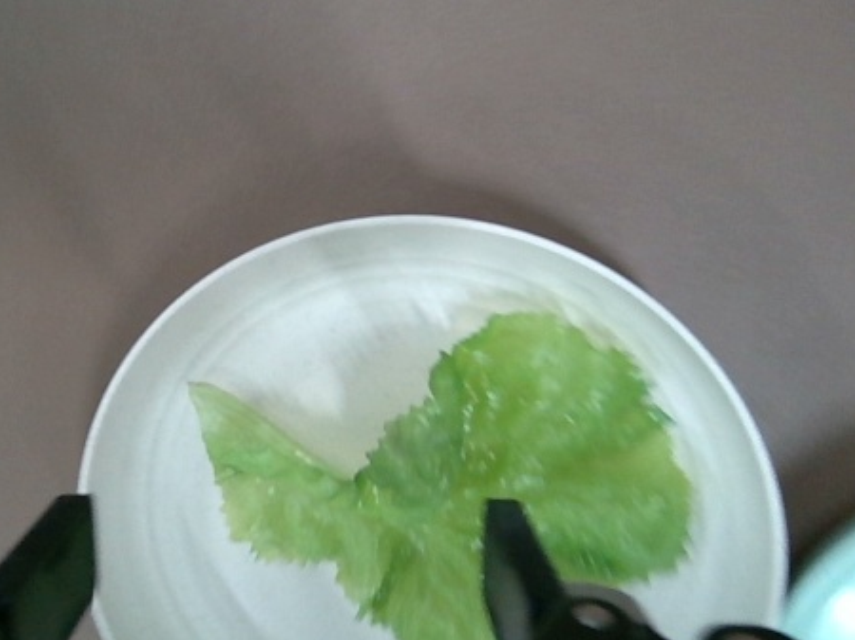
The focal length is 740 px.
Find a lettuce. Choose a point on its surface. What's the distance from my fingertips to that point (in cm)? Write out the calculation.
Where the fingertips would meet: pixel (288, 546), depth ≈ 16.4 cm
Lettuce: pixel (538, 416), depth ≈ 23.2 cm
Ahead = object depth − fingertip depth = 23.2 − 16.4 = 6.8 cm
Right of the fingertips ≈ 7.5 cm
Down from the fingertips ≈ -1.5 cm
Straight-line distance = √(ahead² + right² + down²) = √(6.8² + 7.5² + (-1.5)²) = 10.2 cm
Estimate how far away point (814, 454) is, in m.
0.243
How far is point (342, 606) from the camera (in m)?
0.267
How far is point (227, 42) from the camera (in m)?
0.246
